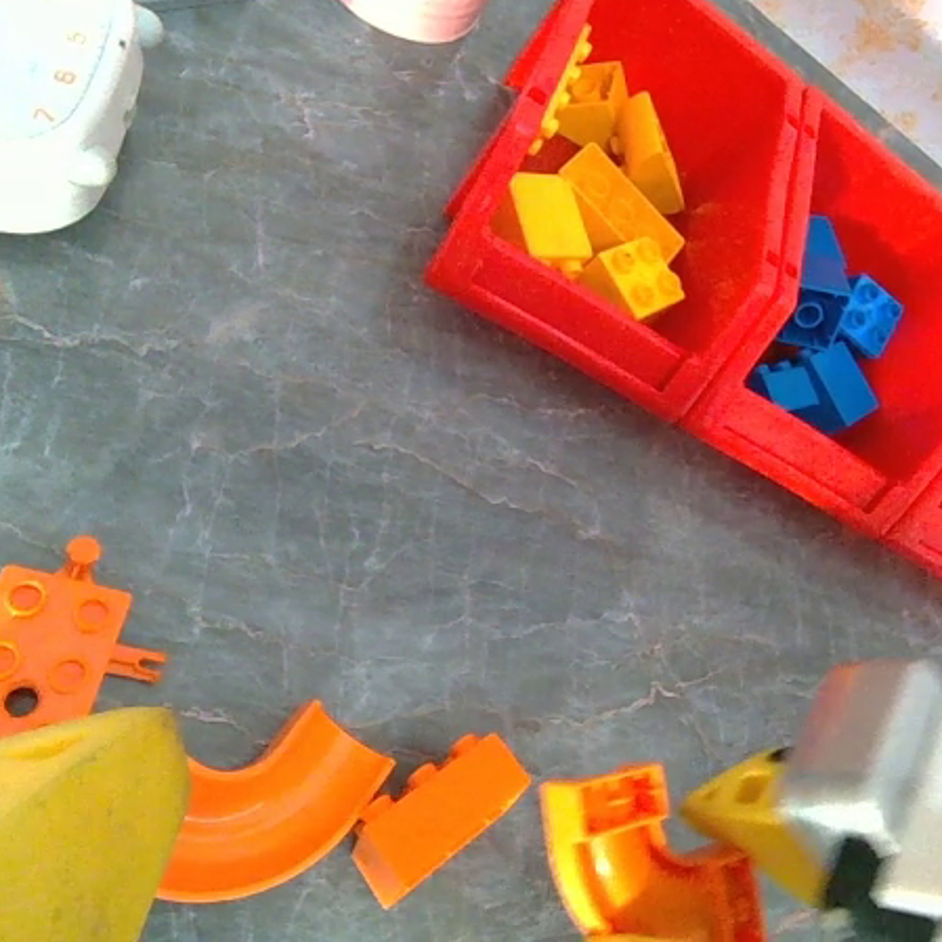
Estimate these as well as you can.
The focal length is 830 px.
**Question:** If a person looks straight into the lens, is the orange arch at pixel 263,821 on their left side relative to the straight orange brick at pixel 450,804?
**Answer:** no

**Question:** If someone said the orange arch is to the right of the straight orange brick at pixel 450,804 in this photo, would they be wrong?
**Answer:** yes

